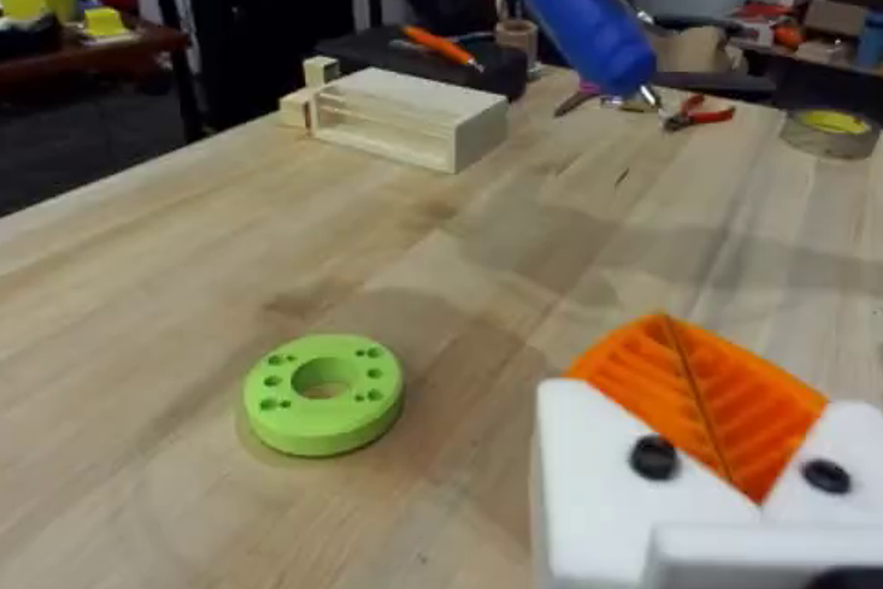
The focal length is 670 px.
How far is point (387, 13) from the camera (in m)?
2.569
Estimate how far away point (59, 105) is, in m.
3.228
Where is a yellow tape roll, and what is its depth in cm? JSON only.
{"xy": [832, 133], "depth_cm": 75.9}
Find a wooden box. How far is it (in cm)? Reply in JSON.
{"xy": [431, 124], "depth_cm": 68.2}
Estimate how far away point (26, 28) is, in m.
1.253
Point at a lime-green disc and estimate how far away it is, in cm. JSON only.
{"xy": [321, 391], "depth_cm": 40.1}
